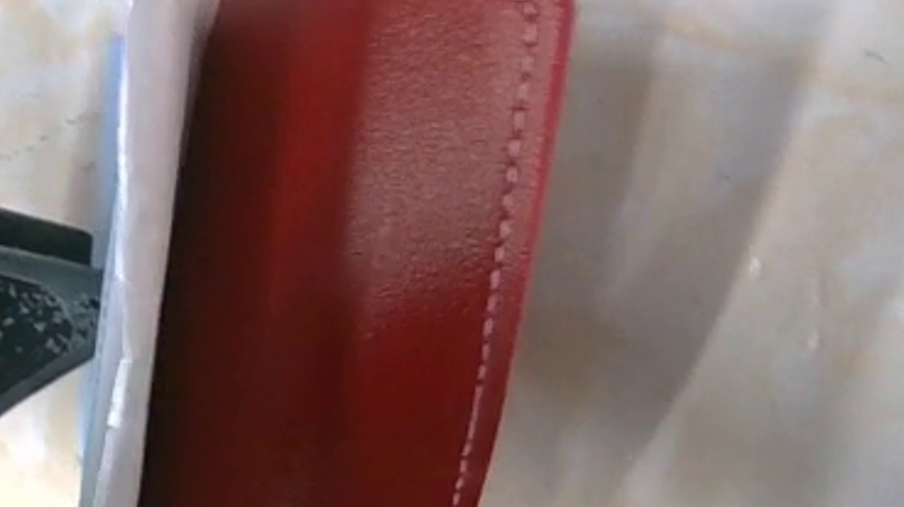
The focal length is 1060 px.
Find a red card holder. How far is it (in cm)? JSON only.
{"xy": [380, 72], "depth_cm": 12.2}
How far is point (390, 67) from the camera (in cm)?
12.2
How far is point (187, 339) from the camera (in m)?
0.13
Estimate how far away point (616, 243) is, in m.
0.16
